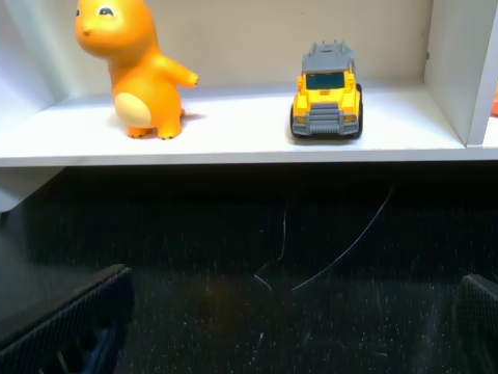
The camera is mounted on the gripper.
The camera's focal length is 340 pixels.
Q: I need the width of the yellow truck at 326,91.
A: Something like 5.4 cm.
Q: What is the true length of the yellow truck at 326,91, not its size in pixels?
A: Approximately 8.2 cm.
